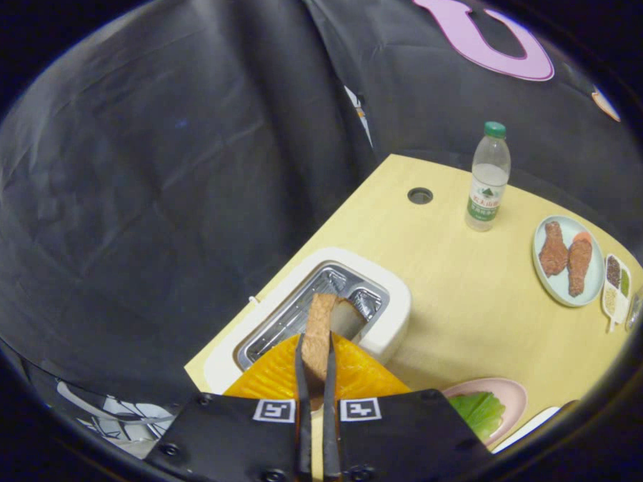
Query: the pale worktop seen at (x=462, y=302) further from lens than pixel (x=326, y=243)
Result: no
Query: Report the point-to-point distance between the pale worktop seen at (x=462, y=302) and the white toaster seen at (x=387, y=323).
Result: 211 mm
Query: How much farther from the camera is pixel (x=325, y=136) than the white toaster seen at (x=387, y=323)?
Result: 396 mm
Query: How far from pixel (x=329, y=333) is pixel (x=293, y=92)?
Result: 574 mm
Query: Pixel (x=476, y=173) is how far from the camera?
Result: 284 mm
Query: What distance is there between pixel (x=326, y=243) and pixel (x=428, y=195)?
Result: 252 mm
